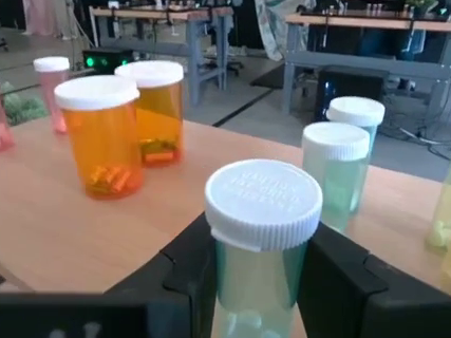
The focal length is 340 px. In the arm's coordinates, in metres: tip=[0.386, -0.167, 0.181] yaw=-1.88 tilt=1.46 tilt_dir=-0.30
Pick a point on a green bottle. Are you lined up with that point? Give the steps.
Green bottle: at (260, 245)
Going straight down, the gripper lands at: (254, 321)
Gap right in the image: about 0.000 m
Gap up in the image: about -0.026 m (measured parallel to the ground, though from here the point appears above the landing spot)
Image right, in the arm's axes = (cos(yaw), sin(yaw)) = (cos(-1.88), sin(-1.88)) = (-0.304, -0.953)
Image up, in the arm's axes = (-sin(yaw), cos(yaw)) = (0.953, -0.304)
Move = gap right * image right + gap up * image up = 0.000 * (-0.304, -0.953) + (-0.026) * (0.953, -0.304) = (-0.025, 0.008) m
Target = tip + move = (0.386, -0.167) + (-0.025, 0.008) = (0.361, -0.159) m
Length of the move = sqrt((-0.025)^2 + 0.008^2) = 0.026 m
Lined up (within 0.02 m)? 0.026 >= 0.02, so no
